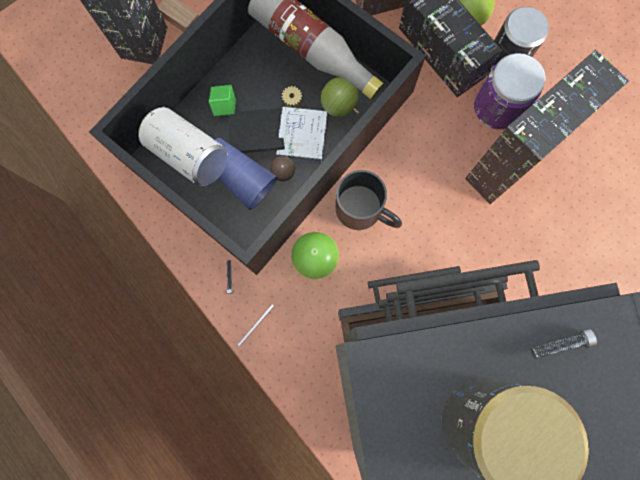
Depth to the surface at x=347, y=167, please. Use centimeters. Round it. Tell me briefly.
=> The distance from the camera to the surface at x=347, y=167 is 91 cm.
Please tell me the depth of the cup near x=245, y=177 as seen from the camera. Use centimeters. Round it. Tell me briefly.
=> In camera coordinates, the cup near x=245, y=177 has a depth of 83 cm.
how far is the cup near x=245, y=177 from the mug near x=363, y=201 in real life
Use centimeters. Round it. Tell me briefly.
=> The distance separating the mug near x=363, y=201 and the cup near x=245, y=177 is roughly 20 cm.
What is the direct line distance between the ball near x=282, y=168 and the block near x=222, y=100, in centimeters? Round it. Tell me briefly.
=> Measured point to point, the ball near x=282, y=168 and the block near x=222, y=100 are 15 cm apart.
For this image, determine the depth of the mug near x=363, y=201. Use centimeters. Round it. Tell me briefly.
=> Measured from the camera, the mug near x=363, y=201 is 90 cm away.
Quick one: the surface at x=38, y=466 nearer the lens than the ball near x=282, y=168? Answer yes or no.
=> No.
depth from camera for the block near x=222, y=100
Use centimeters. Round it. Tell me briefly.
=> In camera coordinates, the block near x=222, y=100 has a depth of 89 cm.
